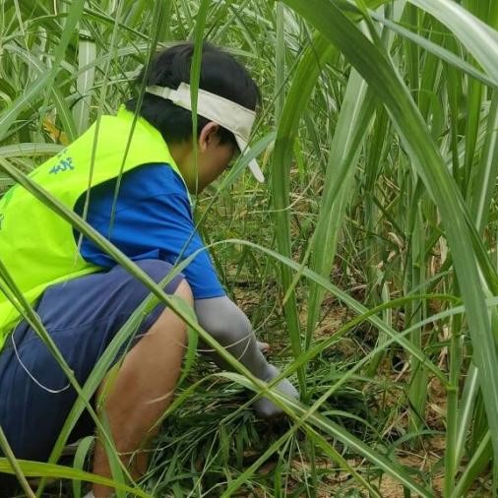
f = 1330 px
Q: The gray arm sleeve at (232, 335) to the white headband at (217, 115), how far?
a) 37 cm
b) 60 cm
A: a
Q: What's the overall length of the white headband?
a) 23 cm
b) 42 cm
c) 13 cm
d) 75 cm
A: a
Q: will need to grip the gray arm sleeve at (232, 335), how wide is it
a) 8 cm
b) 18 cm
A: a
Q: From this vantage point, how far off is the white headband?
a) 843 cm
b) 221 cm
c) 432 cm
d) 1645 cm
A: b
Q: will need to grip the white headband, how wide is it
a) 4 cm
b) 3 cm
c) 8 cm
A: a
